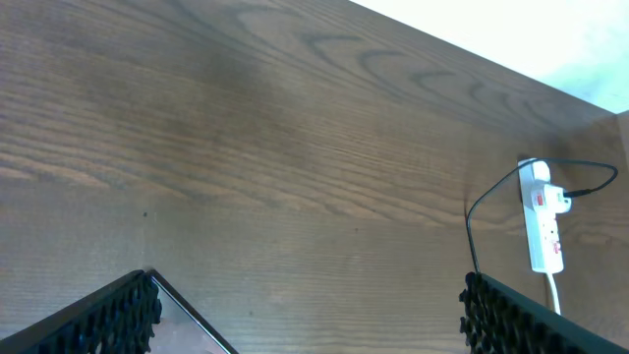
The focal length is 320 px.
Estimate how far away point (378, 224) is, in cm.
45.1
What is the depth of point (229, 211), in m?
0.364
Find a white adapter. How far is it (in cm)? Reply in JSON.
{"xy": [544, 202], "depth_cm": 55.4}
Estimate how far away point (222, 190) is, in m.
0.366
